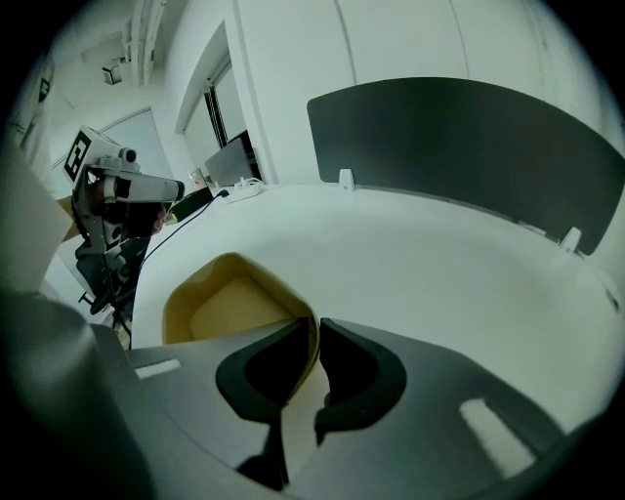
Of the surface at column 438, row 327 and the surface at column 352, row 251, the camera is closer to the surface at column 438, row 327.
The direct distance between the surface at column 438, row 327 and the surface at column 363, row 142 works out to 14 inches.
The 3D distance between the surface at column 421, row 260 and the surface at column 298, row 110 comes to 24 inches.
